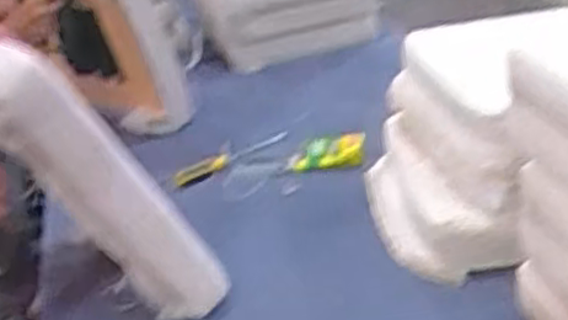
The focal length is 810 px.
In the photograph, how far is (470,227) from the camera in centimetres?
124.3

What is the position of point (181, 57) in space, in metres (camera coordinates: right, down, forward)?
(-0.257, -0.257, 2.037)

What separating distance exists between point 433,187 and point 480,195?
0.353 ft

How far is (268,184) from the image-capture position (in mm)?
1591

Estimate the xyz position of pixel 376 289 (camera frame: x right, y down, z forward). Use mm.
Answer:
(149, 209, 1296)

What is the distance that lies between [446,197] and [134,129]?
90.6 centimetres

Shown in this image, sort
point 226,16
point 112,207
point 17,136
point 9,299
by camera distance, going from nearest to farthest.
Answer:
point 17,136, point 112,207, point 9,299, point 226,16

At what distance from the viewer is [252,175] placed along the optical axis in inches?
64.91

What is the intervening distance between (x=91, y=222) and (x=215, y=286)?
0.214 metres

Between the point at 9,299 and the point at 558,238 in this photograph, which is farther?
the point at 9,299

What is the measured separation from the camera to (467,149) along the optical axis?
1.230 meters

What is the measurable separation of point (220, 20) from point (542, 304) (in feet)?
4.798

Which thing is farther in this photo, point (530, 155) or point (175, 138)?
point (175, 138)

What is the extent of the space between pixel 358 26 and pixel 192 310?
1112 mm

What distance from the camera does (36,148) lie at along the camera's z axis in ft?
3.471

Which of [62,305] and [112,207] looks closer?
[112,207]

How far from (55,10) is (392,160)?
34.40 inches

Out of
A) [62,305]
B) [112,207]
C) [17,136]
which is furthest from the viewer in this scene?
[62,305]

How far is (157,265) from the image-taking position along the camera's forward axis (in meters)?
1.186

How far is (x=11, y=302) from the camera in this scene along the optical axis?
1840 millimetres

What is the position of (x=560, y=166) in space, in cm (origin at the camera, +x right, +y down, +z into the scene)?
(32.6, 0.8, 95.4)

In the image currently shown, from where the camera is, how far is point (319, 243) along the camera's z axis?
1461 millimetres

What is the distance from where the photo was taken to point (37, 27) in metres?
1.948
